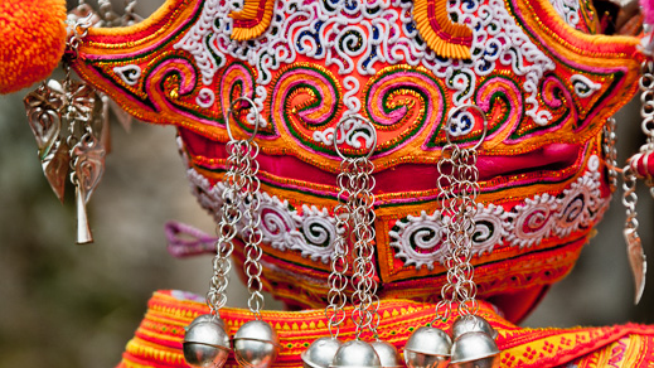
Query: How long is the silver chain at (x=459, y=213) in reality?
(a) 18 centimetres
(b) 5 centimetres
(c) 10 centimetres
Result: c
